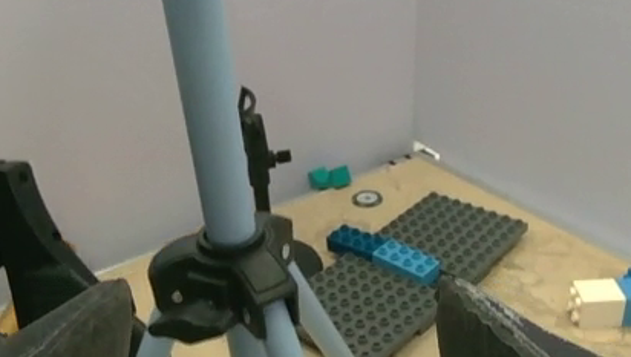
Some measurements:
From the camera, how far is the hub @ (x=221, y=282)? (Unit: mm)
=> It's roughly 238 mm from the lens.
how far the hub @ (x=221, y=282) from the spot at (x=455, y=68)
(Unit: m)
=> Straight line: 0.734 m.
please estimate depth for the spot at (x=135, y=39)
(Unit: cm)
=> The spot at (x=135, y=39) sits about 75.3 cm away.
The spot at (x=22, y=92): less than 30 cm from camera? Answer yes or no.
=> no
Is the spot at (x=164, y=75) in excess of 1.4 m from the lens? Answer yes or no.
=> no
